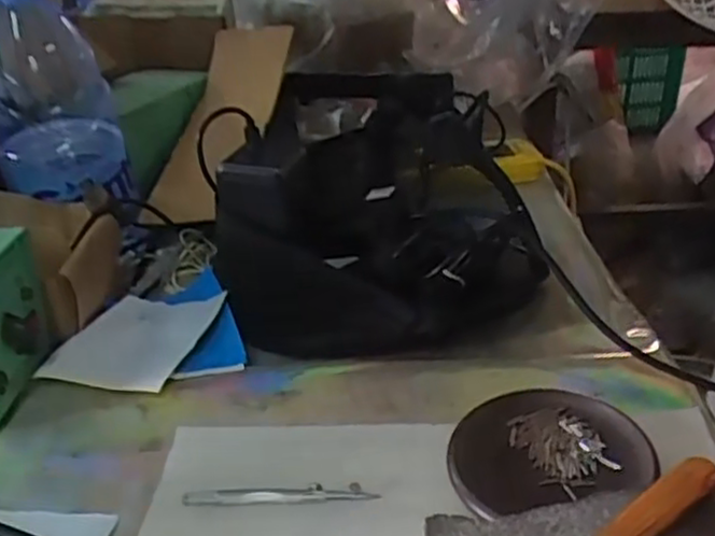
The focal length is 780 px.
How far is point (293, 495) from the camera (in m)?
0.438
